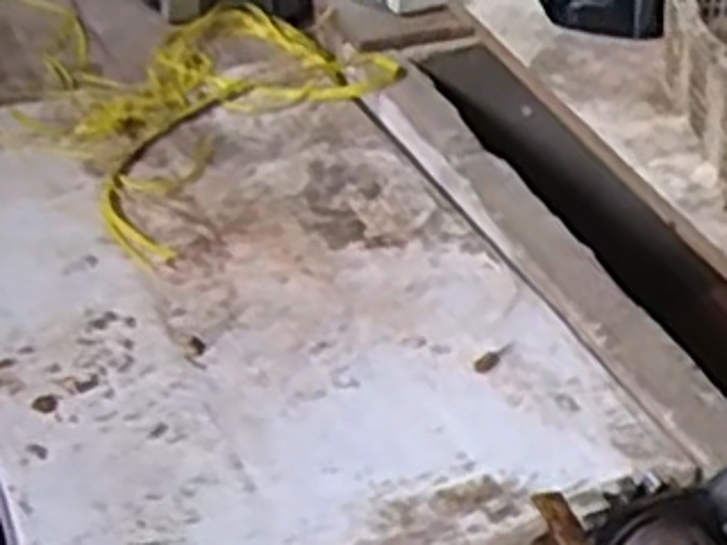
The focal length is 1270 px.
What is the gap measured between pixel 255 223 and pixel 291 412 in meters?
0.329

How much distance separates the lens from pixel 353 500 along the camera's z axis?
1.076 m

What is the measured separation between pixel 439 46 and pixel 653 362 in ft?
2.283

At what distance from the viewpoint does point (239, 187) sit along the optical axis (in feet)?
4.885

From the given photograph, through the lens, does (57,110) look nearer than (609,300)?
No

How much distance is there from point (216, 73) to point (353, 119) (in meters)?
0.210

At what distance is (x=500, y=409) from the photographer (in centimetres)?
116.4

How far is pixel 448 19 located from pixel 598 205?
1.175 ft

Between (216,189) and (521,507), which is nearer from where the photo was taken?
(521,507)

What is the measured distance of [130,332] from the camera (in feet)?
4.103

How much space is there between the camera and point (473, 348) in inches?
48.91

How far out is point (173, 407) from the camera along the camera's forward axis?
1161 mm

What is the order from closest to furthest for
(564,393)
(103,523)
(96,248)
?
1. (103,523)
2. (564,393)
3. (96,248)

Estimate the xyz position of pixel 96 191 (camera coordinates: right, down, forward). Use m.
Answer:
(-0.294, -0.090, 1.446)

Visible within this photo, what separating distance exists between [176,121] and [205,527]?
0.669m

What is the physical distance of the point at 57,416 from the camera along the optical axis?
3.806 ft

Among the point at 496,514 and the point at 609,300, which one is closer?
the point at 496,514

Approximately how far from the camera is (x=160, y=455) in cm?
110.8

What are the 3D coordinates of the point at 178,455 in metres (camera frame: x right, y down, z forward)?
(-0.155, 0.154, 1.110)

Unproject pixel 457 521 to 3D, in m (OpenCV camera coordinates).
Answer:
(0.078, 0.205, 1.055)

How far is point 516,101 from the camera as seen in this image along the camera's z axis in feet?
5.923

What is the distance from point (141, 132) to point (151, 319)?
371 mm

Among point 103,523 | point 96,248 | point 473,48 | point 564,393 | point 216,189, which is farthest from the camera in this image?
point 473,48
